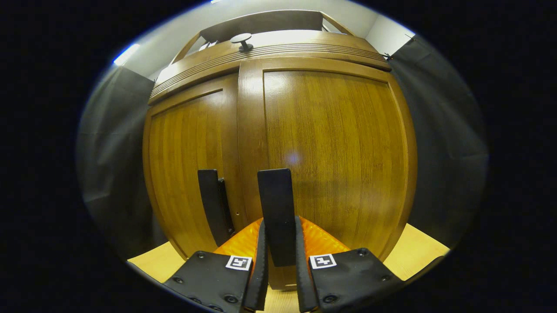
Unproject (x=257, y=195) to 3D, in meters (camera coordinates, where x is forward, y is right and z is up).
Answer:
(0.164, -0.026, -0.050)

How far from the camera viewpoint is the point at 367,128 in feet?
0.54

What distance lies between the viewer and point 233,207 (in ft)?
0.66

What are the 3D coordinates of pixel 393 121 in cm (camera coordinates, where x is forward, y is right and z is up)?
(15.9, 18.2, 6.9)

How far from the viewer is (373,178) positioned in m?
0.17

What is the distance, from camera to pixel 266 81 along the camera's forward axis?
170mm

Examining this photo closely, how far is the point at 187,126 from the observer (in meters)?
0.20

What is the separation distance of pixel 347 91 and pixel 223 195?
0.26m

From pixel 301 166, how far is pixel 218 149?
12.7 cm

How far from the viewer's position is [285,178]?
5.05 inches

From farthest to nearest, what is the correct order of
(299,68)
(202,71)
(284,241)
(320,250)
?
(202,71) → (299,68) → (284,241) → (320,250)

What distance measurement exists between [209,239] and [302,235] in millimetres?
217

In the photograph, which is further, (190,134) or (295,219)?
(190,134)

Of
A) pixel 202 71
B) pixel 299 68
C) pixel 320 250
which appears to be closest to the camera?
pixel 320 250

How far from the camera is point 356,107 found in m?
0.16

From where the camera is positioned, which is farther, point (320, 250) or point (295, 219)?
point (295, 219)

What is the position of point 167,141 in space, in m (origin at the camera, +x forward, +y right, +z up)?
(0.211, -0.224, 0.042)

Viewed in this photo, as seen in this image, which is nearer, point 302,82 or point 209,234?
point 302,82

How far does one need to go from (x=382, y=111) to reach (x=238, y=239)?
262mm

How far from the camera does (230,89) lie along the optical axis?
0.632 ft

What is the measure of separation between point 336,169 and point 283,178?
82mm

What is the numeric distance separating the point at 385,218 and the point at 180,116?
424mm

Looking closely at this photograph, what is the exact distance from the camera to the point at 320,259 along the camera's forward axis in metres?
0.06
